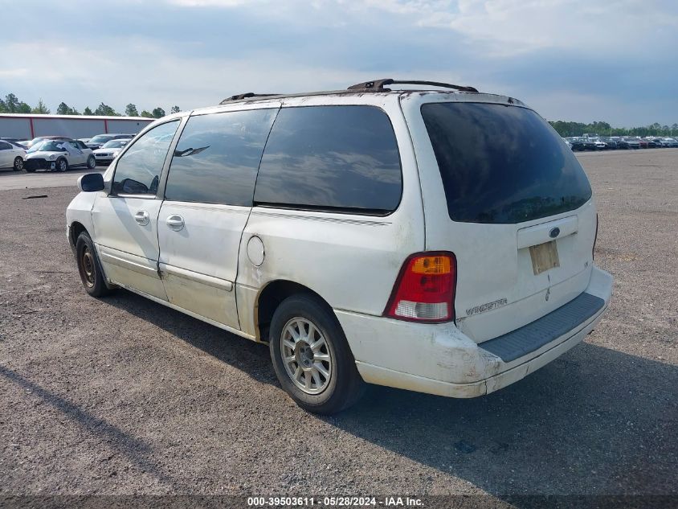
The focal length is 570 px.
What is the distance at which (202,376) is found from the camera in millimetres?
4130

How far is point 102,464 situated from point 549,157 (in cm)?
315

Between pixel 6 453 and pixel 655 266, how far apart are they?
695 centimetres

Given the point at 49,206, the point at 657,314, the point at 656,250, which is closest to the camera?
the point at 657,314

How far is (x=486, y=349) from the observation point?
2.95 meters

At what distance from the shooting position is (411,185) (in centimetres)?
293

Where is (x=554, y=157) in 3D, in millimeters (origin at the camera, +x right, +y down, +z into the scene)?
(1369, -617, 3628)

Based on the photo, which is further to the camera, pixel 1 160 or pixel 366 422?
pixel 1 160

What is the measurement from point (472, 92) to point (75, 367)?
11.3 ft

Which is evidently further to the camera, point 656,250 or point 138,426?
point 656,250

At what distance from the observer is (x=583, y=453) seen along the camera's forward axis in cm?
312

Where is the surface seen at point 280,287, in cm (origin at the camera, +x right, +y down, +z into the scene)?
(-38, 21, 369)

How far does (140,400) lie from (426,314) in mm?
2066

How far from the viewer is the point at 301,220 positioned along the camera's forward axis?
3.39 meters

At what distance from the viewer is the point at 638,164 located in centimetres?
3214

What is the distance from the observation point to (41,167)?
2673 centimetres

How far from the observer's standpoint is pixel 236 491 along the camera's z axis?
2.82 m

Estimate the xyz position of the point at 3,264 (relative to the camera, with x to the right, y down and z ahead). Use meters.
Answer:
(-4.39, 0.14, 7.48)

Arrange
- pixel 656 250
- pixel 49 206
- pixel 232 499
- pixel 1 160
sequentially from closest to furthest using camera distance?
pixel 232 499
pixel 656 250
pixel 49 206
pixel 1 160

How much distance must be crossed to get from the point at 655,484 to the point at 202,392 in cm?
272

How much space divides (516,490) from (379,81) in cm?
239

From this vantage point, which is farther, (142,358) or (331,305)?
(142,358)

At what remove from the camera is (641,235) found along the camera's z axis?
906 centimetres
